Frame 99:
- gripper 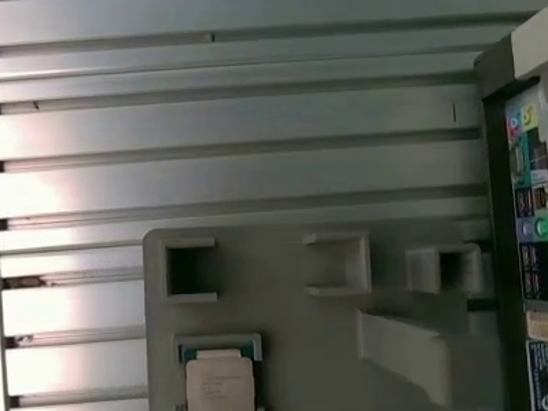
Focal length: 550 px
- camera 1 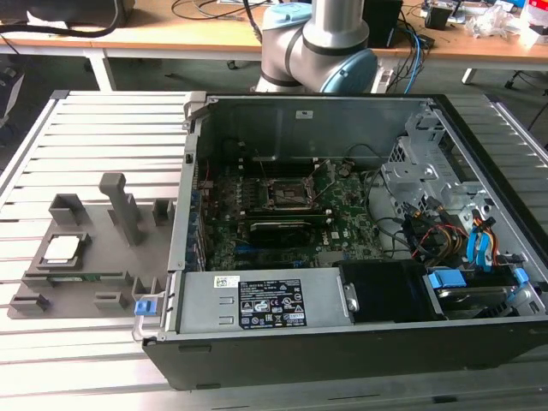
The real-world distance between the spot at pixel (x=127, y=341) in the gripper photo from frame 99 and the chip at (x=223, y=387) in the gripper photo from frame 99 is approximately 7.2 cm.
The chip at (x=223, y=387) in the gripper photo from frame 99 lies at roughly 33.6 cm from the camera.
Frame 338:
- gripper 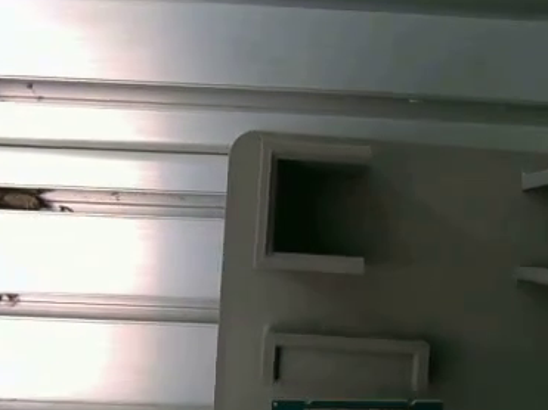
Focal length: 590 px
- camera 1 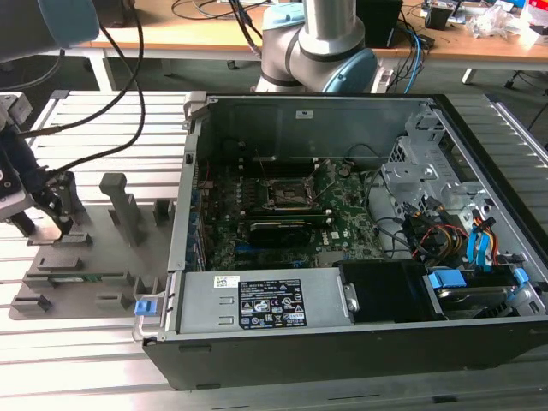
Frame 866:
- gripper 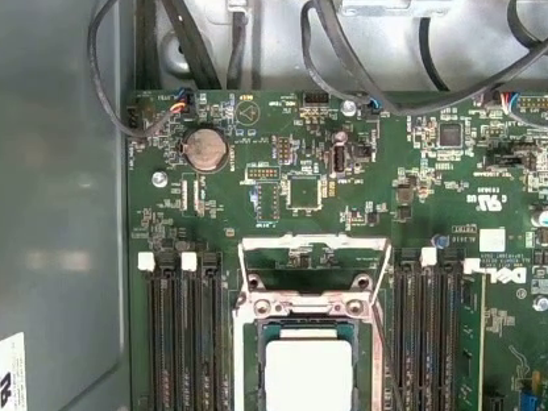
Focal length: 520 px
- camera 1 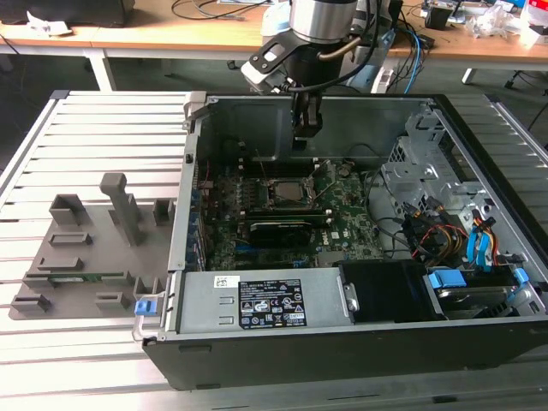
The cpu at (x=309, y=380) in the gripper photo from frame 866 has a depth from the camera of 25.7 cm.
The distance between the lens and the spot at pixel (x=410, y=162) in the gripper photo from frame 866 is 26.8 cm.
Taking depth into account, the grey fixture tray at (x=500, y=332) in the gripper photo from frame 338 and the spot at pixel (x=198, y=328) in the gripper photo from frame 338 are 11.1 cm apart.
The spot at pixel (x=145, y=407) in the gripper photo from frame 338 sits 21.8 cm from the camera.
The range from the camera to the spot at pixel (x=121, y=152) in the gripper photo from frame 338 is 22.3 cm.
